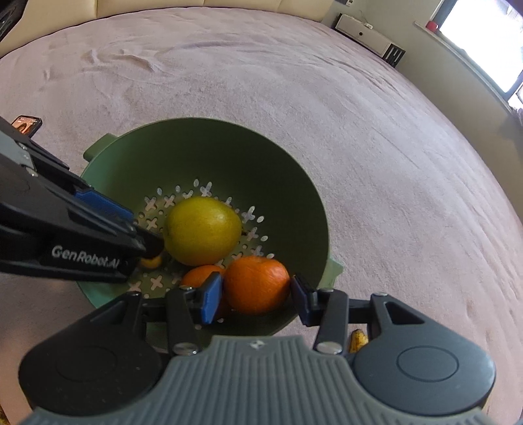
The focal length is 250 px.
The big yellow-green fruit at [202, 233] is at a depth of 19 cm.
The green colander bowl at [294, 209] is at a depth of 22 cm.
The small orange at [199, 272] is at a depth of 18 cm.
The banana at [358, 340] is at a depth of 21 cm.
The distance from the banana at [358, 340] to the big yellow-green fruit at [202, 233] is 18 cm.
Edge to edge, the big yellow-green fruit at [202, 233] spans 6 cm.
